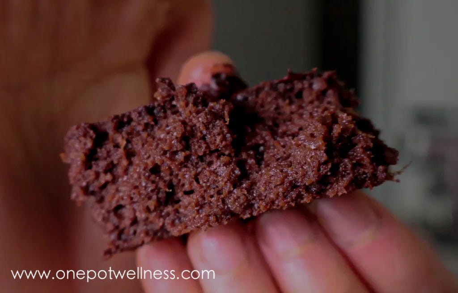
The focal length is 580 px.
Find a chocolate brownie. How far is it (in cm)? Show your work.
Pixel: (221, 154)
Opposite edges: (70, 182), (375, 129)
Span in pixels = sqrt((375 - 70)^2 + (182 - 129)^2) = 310 px
Actual span ≈ 6.0 cm
Depth = focal length * actual span / span in pixels = 580 * 6.0 / 310 = 11.2 cm
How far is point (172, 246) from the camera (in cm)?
12.9
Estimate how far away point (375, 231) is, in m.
0.121
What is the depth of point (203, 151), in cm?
11.1
